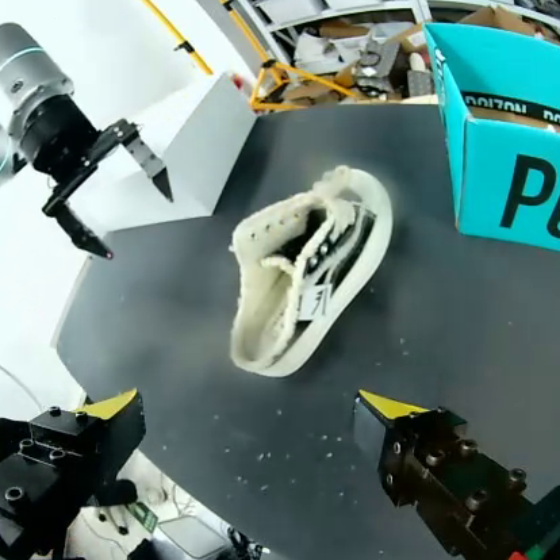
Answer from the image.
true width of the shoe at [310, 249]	13.7 centimeters
